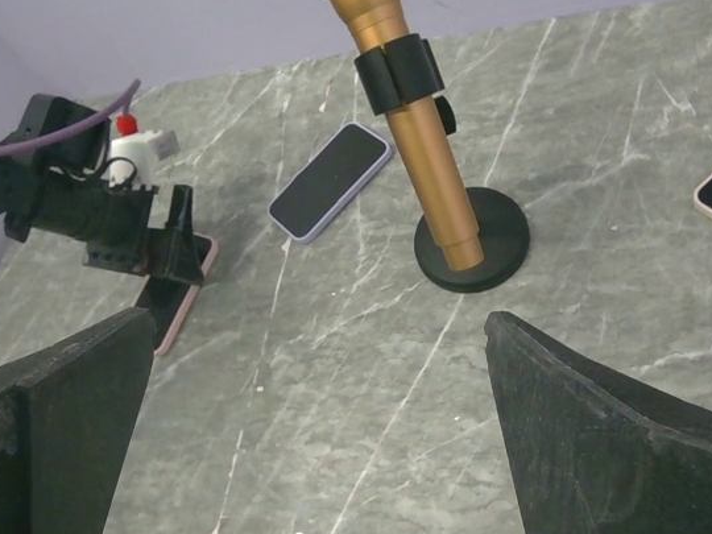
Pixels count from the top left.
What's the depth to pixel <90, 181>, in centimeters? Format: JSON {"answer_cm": 53.0}
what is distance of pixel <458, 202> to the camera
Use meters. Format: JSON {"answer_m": 0.381}
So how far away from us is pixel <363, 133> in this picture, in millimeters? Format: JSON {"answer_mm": 659}
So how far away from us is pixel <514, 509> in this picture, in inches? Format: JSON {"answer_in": 17.8}
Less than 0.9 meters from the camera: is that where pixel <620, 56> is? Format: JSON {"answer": true}
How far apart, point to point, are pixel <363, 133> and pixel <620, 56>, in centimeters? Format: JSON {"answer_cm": 28.1}
